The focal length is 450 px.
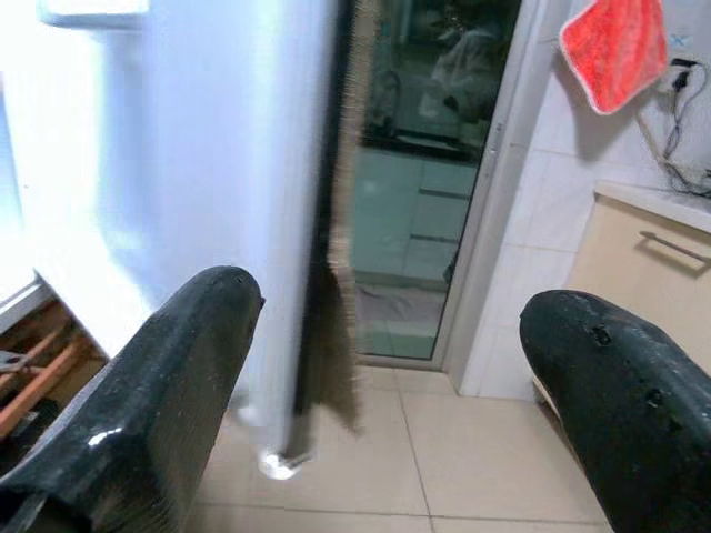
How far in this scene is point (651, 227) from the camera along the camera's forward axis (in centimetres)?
102.3

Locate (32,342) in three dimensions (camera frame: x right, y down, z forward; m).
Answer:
(-0.314, 0.079, 0.445)

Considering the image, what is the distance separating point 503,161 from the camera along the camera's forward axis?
1.246 m

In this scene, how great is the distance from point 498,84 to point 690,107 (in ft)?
1.495

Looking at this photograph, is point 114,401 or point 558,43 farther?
point 558,43

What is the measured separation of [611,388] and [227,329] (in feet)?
0.215

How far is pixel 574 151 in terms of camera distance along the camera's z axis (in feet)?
3.789

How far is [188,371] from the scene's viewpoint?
0.221ft

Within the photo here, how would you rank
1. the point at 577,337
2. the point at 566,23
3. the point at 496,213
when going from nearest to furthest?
the point at 577,337
the point at 566,23
the point at 496,213

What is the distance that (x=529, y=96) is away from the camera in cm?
116.9

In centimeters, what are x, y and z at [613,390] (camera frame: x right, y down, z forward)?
(4.1, 2.0, 7.1)

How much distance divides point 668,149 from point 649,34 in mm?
292

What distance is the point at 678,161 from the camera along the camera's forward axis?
1.155m

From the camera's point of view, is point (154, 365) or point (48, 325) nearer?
point (154, 365)

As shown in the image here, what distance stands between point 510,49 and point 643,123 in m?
0.381

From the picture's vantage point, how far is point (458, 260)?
1.380m

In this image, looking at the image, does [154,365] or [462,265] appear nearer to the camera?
[154,365]

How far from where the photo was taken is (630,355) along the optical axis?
0.070m

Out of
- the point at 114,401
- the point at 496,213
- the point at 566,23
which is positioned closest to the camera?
the point at 114,401

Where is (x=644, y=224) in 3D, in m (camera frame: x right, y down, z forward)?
(0.667, -0.084, 1.044)

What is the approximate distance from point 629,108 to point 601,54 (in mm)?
180

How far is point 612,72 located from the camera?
1021 mm

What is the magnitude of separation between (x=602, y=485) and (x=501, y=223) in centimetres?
122.4
